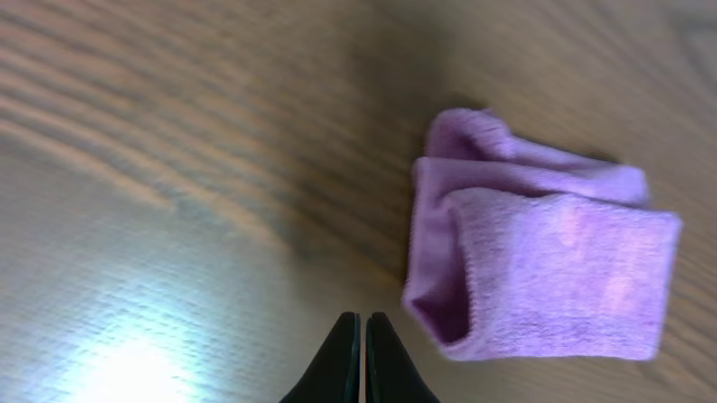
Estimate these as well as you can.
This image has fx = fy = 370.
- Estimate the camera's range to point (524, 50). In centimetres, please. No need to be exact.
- roughly 23 centimetres
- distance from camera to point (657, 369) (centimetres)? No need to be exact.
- roughly 25 centimetres
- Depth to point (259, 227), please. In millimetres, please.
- roughly 182 millimetres
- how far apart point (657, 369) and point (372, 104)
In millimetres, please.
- roughly 265 millimetres
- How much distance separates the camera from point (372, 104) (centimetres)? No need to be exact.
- roughly 20 centimetres
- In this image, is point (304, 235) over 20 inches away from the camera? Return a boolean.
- false
